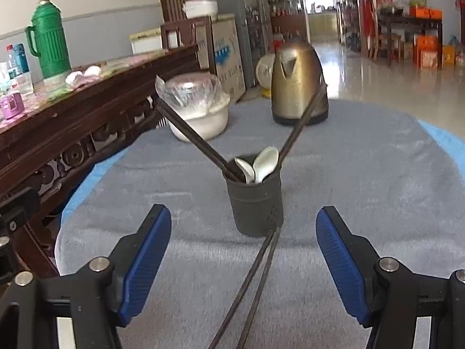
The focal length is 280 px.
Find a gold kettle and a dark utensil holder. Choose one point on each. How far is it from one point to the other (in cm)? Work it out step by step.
Gold kettle: at (298, 68), depth ≈ 67.2 cm
Dark utensil holder: at (257, 207), depth ≈ 37.0 cm
Difference across the image ≈ 29.0 cm
Depth difference = 67.2 − 37.0 = 30.2 cm
Distance = √(difference across the image² + depth difference²) = √(29.0² + 30.2²) = 41.9 cm
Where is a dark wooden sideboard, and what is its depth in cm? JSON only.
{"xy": [51, 148], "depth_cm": 54.2}
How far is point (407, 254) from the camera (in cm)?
30.4
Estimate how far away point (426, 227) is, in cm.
33.4
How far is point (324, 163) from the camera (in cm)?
55.1
